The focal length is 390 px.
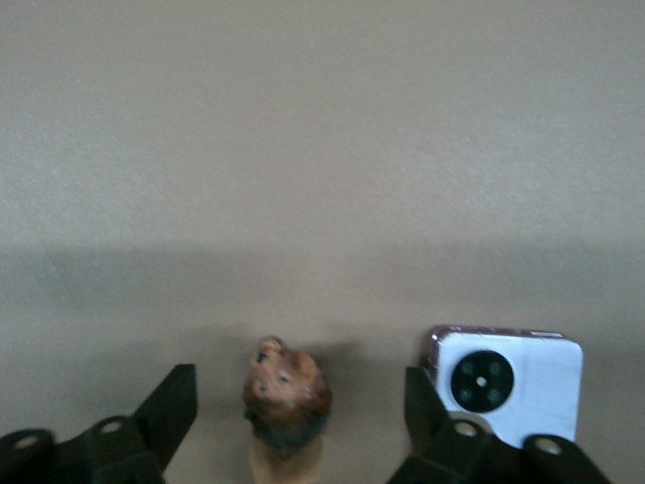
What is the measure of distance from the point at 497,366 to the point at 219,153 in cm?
17.3

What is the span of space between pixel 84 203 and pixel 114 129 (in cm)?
4.0

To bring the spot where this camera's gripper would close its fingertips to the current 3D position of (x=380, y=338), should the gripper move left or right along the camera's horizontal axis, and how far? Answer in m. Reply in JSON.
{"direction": "right", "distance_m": 0.039}

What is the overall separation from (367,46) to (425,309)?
0.448 feet

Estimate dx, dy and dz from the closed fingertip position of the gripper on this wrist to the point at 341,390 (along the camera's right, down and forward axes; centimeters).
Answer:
(1.8, 1.3, 3.9)

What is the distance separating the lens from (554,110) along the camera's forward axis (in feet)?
0.655

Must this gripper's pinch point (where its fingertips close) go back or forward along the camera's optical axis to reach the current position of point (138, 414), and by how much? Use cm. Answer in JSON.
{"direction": "back", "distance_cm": 4.8}

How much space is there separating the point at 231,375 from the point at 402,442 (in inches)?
3.83

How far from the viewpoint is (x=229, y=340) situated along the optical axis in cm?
20.0

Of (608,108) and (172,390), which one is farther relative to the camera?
(608,108)

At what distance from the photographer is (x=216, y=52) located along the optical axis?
0.193 m

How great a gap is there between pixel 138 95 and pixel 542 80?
20.5 cm

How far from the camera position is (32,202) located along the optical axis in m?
0.194

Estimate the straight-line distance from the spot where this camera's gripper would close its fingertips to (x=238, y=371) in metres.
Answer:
0.051

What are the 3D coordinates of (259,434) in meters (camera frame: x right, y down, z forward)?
(-0.024, 0.067, 0.139)

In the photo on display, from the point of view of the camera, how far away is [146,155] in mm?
195

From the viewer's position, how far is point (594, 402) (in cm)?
20.9

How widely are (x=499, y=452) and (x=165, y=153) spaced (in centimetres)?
18.6

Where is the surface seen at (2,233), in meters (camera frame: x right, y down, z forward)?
(-0.162, -0.006, 0.195)

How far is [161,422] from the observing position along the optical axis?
0.121 metres

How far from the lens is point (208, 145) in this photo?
0.641ft

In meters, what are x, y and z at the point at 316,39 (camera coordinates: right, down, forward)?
(-0.004, -0.103, 0.194)

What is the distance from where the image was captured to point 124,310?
7.80 inches

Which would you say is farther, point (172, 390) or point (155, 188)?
point (155, 188)
